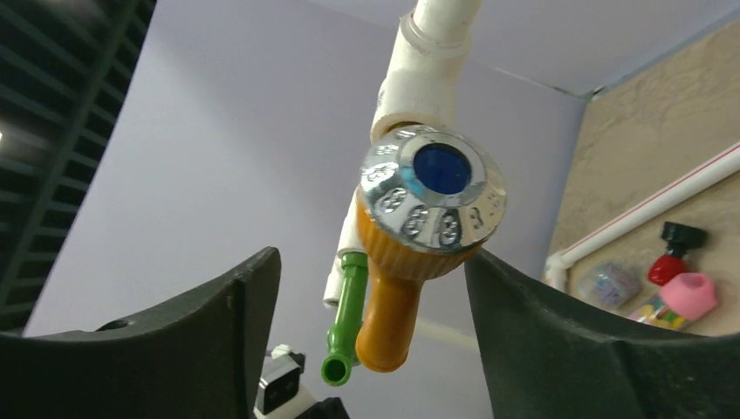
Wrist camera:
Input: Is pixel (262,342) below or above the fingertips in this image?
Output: Pixel (262,342) appears below the fingertips in the image.
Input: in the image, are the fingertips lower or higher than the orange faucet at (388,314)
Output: The fingertips are higher in the image.
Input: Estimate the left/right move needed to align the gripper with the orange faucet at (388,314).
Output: The horizontal offset in the image from the tool tip to the orange faucet at (388,314) is 0.6 cm right.
